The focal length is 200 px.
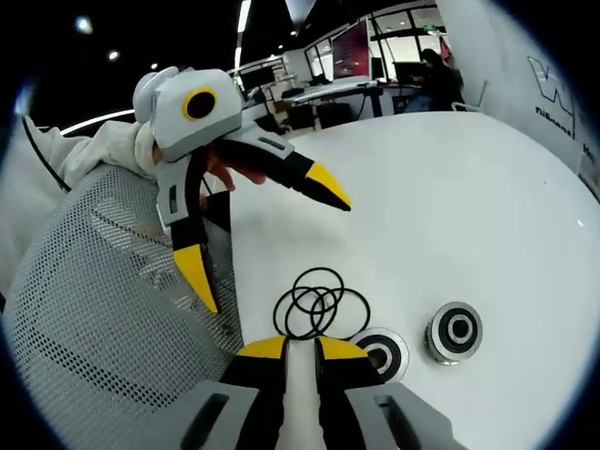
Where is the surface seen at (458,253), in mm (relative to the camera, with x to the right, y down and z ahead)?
(143, 13, 140)

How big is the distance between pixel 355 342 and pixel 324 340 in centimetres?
2.1

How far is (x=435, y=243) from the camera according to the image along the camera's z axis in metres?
0.156

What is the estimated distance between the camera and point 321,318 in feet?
0.456

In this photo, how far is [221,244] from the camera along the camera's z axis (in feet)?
0.742

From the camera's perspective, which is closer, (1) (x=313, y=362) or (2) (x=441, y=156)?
(1) (x=313, y=362)

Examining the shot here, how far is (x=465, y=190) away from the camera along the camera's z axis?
0.627 feet

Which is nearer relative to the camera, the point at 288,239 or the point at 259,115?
the point at 288,239

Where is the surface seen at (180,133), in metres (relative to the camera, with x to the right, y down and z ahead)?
(-0.090, -0.078, 0.111)

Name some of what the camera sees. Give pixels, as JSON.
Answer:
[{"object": "mesh chair seat", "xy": [113, 310]}]

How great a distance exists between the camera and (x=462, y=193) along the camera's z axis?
0.189 metres

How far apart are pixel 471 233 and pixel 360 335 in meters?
0.157

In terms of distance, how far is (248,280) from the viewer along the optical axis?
0.596ft

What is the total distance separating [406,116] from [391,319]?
0.603 meters

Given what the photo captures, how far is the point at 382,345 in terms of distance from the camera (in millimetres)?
97

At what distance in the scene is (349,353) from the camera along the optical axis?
0.083m

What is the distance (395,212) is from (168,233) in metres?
0.214

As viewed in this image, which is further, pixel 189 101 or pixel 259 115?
pixel 259 115
